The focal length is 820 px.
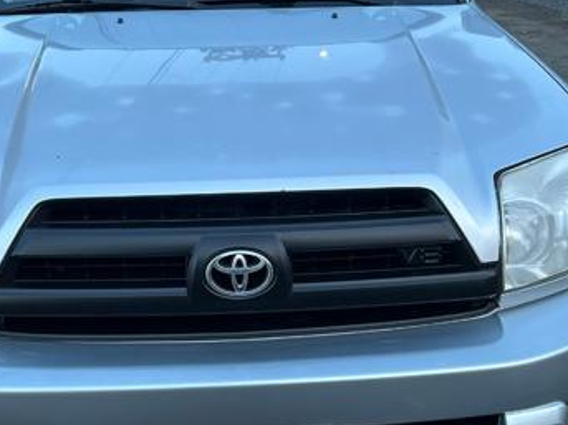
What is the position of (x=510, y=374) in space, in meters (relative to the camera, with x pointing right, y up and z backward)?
(0.43, -0.31, -1.60)

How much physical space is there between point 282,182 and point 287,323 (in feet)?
0.95

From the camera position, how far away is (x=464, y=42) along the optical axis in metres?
2.29

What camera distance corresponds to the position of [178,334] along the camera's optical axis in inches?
64.0

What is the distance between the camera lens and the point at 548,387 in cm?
164

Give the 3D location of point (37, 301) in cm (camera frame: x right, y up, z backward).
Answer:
(-48, -17, -158)

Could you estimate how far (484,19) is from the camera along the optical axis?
102 inches

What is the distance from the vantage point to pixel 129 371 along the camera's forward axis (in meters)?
1.55

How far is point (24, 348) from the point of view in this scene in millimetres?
1595

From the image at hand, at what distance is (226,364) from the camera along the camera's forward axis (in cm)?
157

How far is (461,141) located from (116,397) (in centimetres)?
88

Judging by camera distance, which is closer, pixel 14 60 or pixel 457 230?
pixel 457 230

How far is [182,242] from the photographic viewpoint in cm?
158

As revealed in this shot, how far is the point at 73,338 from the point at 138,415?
0.21m

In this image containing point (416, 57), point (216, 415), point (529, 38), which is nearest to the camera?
point (216, 415)

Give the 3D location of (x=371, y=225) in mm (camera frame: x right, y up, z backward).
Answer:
(172, -26, -1627)

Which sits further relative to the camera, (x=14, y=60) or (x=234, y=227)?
(x=14, y=60)

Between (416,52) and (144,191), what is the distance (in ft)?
3.05

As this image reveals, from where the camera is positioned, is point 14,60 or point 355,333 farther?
point 14,60

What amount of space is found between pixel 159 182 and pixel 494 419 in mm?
806

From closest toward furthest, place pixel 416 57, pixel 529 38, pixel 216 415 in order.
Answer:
pixel 216 415, pixel 416 57, pixel 529 38

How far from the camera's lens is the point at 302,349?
1613mm

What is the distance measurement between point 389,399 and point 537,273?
1.40 ft
